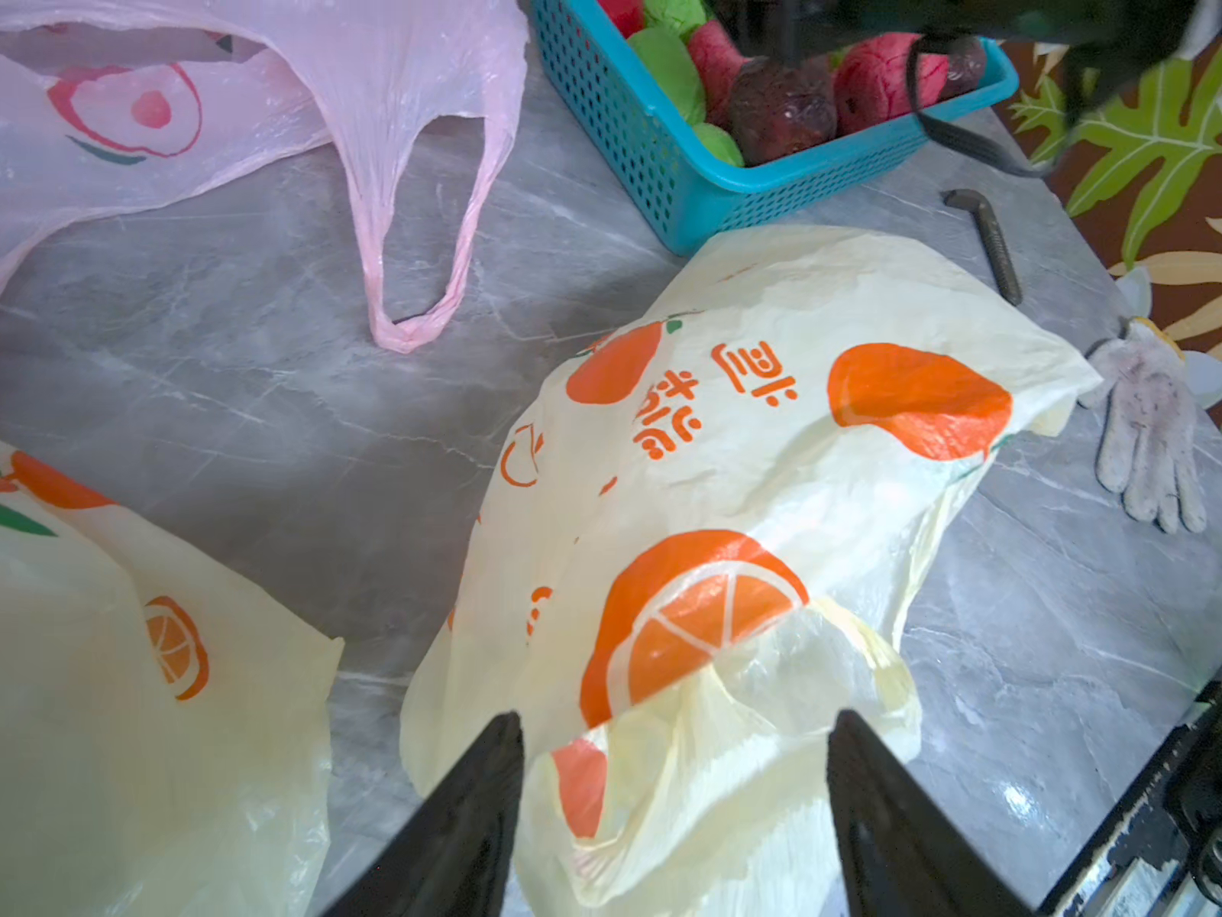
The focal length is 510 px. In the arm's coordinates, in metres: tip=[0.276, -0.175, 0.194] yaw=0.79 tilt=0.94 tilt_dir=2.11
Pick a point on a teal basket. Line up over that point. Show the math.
Teal basket: at (696, 196)
Where the gripper would land: (559, 719)
Gap right in the image ≈ 0.049 m
Gap up in the image ≈ 0.268 m
Image right, in the arm's axes = (cos(yaw), sin(yaw)) = (cos(0.79), sin(0.79)) = (0.704, 0.710)
Image up, in the arm's axes = (-sin(yaw), cos(yaw)) = (-0.710, 0.704)
Move = gap right · image right + gap up · image up = 0.049 · (0.704, 0.710) + 0.268 · (-0.710, 0.704) = (-0.156, 0.223) m
Goal = tip + move = (0.276, -0.175) + (-0.156, 0.223) = (0.120, 0.048) m
Length of the move = √((-0.156)² + 0.223²) = 0.272 m
Lined up before the move (within 0.02 m)? 0.272 ≥ 0.02, so no
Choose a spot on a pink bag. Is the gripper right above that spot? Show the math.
Pink bag: at (360, 71)
Where the gripper would land: (559, 719)
Gap right in the image ≈ -0.136 m
Gap up in the image ≈ 0.285 m
Image right, in the arm's axes = (cos(yaw), sin(yaw)) = (cos(0.79), sin(0.79)) = (0.704, 0.710)
Image up, in the arm's axes = (-sin(yaw), cos(yaw)) = (-0.710, 0.704)
Move = gap right · image right + gap up · image up = -0.136 · (0.704, 0.710) + 0.285 · (-0.710, 0.704) = (-0.298, 0.104) m
Goal = tip + move = (0.276, -0.175) + (-0.298, 0.104) = (-0.022, -0.071) m
Length of the move = √((-0.298)² + 0.104²) = 0.316 m
Lined up (within 0.02 m)? 0.316 ≥ 0.02, so no
